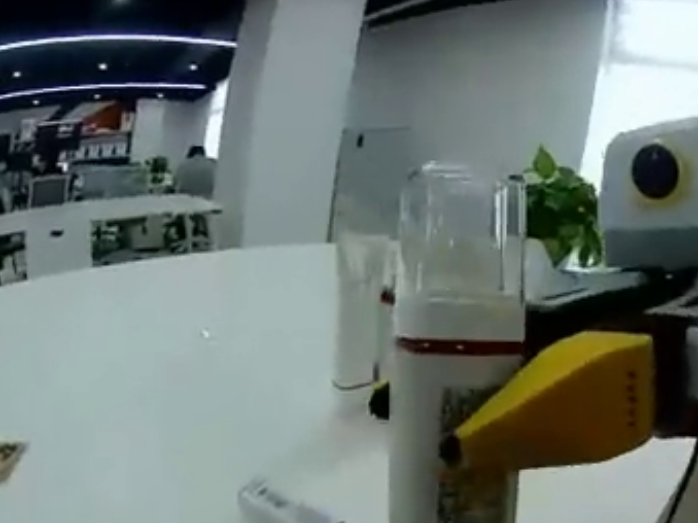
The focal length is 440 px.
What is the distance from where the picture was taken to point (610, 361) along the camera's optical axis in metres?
0.072

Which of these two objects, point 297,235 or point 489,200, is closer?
point 489,200

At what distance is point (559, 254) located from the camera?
1031mm

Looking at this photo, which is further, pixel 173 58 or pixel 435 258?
pixel 173 58

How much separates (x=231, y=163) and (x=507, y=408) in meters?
3.132

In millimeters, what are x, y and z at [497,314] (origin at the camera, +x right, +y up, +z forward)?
(31, -11, 86)

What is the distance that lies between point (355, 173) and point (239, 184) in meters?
1.213

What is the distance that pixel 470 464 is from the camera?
7.1 cm

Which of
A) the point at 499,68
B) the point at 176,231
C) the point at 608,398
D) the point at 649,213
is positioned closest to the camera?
the point at 608,398

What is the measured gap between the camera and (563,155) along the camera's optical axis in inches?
96.32

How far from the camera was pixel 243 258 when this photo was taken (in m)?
1.129

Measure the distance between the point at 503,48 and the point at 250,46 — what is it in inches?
69.29

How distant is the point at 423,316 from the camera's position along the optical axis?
0.087 meters

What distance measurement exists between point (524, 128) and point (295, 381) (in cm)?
266.3

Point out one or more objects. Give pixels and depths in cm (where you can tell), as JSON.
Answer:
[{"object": "clear bottle", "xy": [458, 427]}, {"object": "white pump bottle", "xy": [449, 486], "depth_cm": 8.2}, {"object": "small white tube", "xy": [287, 513], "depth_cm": 25.6}, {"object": "white table", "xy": [153, 406], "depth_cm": 42.2}, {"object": "plant", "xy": [556, 213], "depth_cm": 102.0}]

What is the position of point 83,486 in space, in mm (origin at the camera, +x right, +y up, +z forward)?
(-241, -170, 287)

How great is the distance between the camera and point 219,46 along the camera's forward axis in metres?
4.915

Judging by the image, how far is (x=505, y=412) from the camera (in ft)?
0.233
